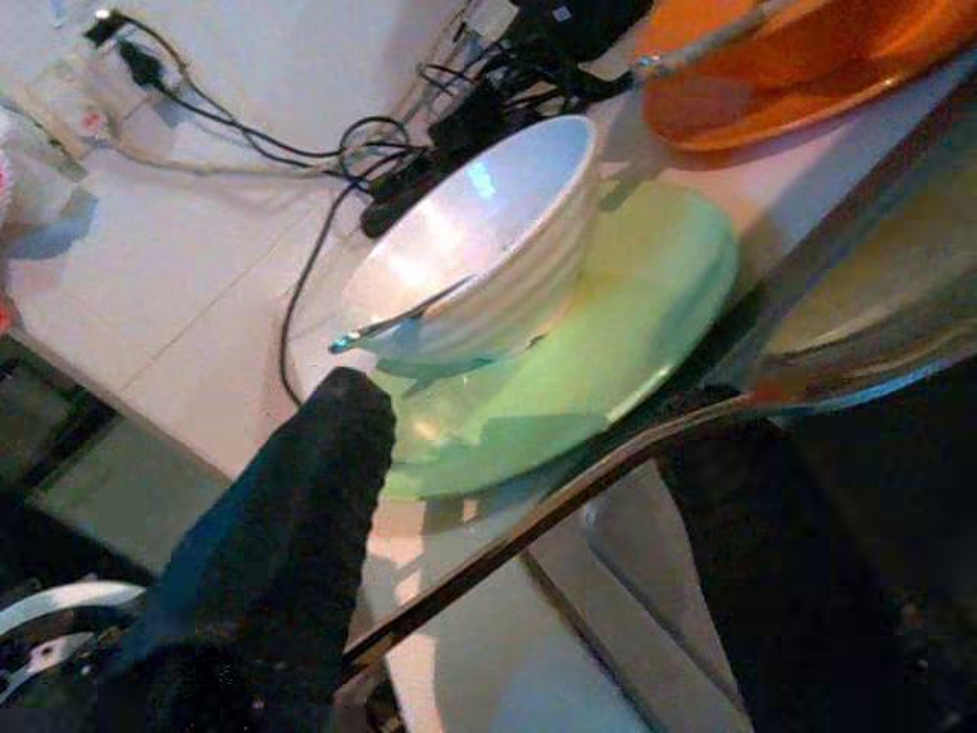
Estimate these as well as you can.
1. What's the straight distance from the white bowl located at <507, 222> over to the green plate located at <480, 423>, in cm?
Roughly 12.2 cm.
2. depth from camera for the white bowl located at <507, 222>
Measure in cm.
The camera is 34.5 cm from the white bowl located at <507, 222>.
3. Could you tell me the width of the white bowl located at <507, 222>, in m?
Roughly 0.118 m.
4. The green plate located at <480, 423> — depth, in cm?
Around 29.0 cm.
